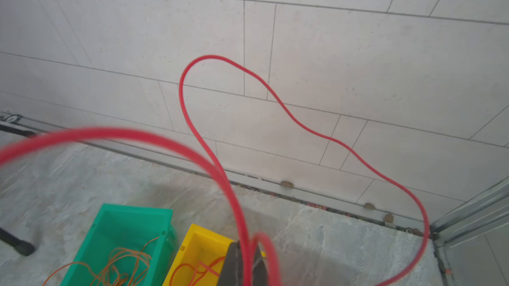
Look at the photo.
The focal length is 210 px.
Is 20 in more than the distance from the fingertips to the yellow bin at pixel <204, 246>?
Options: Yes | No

Yes

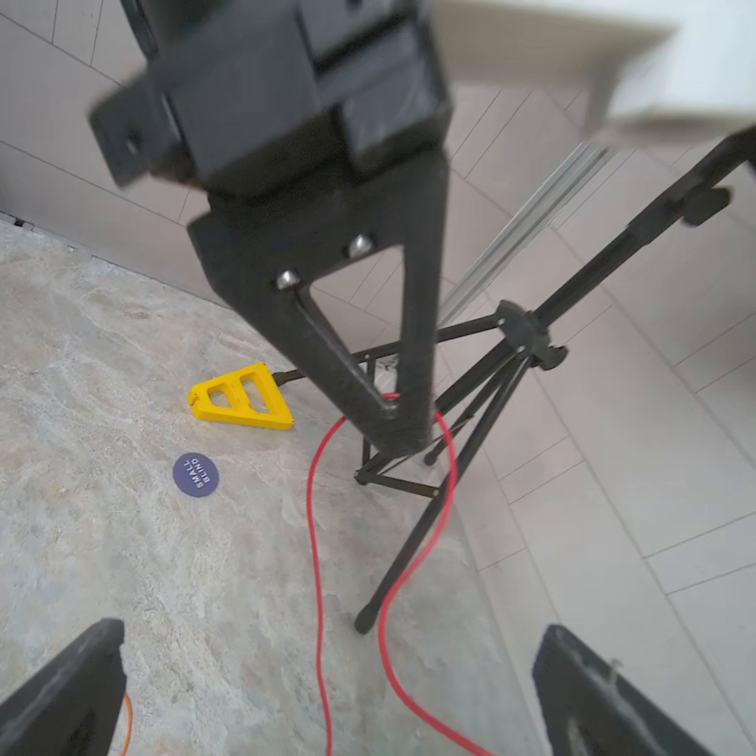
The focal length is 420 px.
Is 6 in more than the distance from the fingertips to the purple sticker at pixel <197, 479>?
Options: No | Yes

No

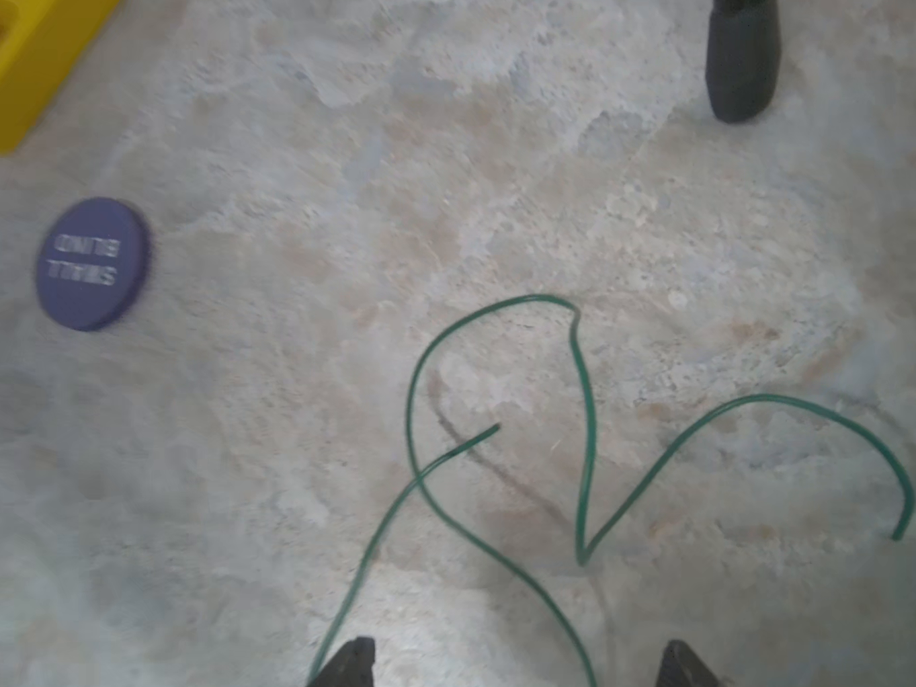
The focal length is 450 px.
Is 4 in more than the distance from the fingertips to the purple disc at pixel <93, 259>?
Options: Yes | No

No

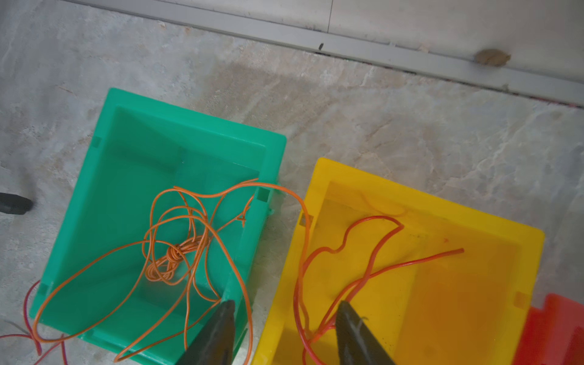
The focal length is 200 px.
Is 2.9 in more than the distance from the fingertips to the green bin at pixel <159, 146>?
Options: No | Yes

No

